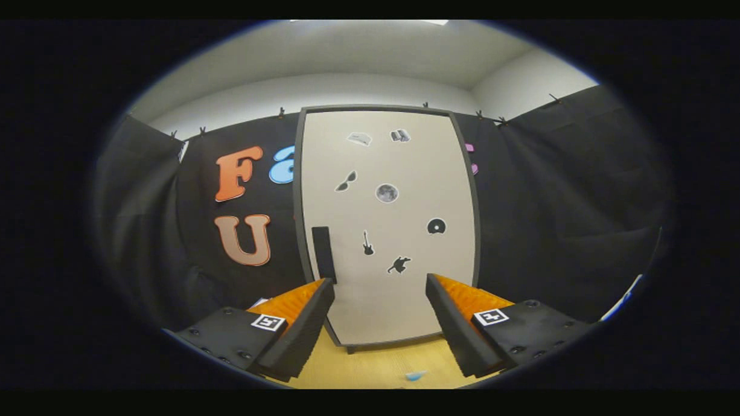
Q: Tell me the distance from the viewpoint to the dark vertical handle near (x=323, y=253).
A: 31.3 cm
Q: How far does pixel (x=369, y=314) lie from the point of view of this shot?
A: 32.3 cm
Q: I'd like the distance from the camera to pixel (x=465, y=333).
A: 5.9 cm
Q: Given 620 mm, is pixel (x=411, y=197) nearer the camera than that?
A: Yes
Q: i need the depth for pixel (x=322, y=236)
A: 31.6 cm
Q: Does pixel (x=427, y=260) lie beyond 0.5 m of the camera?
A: No
